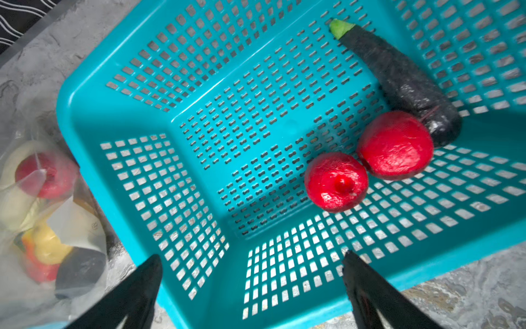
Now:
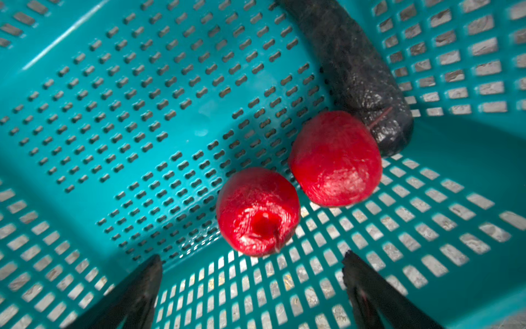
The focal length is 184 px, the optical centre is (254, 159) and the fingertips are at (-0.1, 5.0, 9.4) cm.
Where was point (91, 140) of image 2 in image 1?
[225, 136]
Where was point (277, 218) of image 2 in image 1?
[352, 182]
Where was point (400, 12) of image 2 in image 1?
[439, 45]
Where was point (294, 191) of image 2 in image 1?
[363, 166]
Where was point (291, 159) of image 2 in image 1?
[359, 147]
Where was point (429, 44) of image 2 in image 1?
[465, 63]
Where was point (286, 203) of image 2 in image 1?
[358, 170]
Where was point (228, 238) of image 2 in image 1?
[314, 195]
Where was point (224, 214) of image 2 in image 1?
[314, 177]
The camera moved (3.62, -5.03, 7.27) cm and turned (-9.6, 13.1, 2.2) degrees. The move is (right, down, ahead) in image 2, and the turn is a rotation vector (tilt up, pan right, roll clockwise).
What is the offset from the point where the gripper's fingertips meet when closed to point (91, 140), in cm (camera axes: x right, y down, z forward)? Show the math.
Match in image 1: (225, 136)
Lens distortion: small
Without the rotation = (225, 136) rotated by (9.6, -13.1, -2.2) degrees = (176, 103)
Parallax in x = 176 - 91 = 85 px
Pixels from centre = 176 - 254 = -78 px
Depth = (focal length × move right - pixels from centre × move ahead) / parallax = (184 × 3.62 - (-78) × 7.27) / 85 = (666.08 - (-567.06)) / 85 = 1233.14 / 85 = 14.5 cm
Right of the camera = (x - centre x) × depth / focal length = (91 - 254) × 14.5 / 184 = -12.8 cm
Down from the camera = (y - centre y) × depth / focal length = (140 - 159) × 14.5 / 184 = -1.5 cm
Offset = (right, down, depth) - fingertips = (-12.8, -1.5, 14.5) - (-0.1, 5.0, 9.4) = (-12.7, -6.5, 5.1) cm
Between the fingers? no
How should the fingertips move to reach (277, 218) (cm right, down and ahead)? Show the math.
Match in image 1: (352, 182)
Lens distortion: small
Without the rotation = (352, 182) rotated by (9.6, -13.1, -2.2) degrees = (303, 148)
Parallax in y = 148 - 218 = -70 px
Pixels from centre = 148 - 159 = -11 px
Depth = (focal length × move down - pixels from centre × move ahead) / parallax = (184 × (-5.03) - (-11) × 7.27) / (-70) = (-925.52 - (-79.97)) / (-70) = -845.55 / (-70) = 12.1 cm
Right of the camera ≈ 1.6 cm
Down from the camera ≈ 3.7 cm
Offset = (right, down, depth) - fingertips = (1.6, 3.7, 12.1) - (-0.1, 5.0, 9.4) = (1.7, -1.3, 2.7) cm
Between the fingers? no
